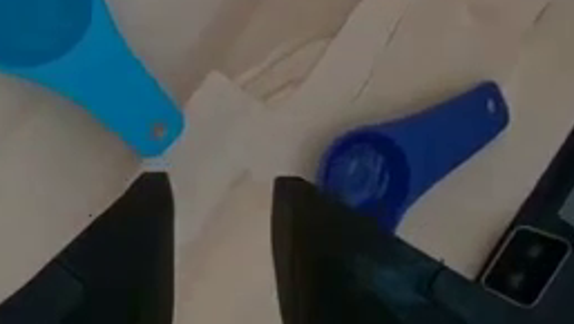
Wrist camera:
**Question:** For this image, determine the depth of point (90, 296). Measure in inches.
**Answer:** About 2.6 in.

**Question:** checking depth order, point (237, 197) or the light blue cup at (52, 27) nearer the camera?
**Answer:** The light blue cup at (52, 27), I think.

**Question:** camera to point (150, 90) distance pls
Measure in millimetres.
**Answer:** The depth is 350 mm.

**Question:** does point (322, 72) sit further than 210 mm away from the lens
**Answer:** yes

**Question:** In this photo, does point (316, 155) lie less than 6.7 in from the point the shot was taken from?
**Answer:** no

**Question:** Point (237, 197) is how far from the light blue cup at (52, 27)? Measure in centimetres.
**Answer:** Approximately 13.7 cm.

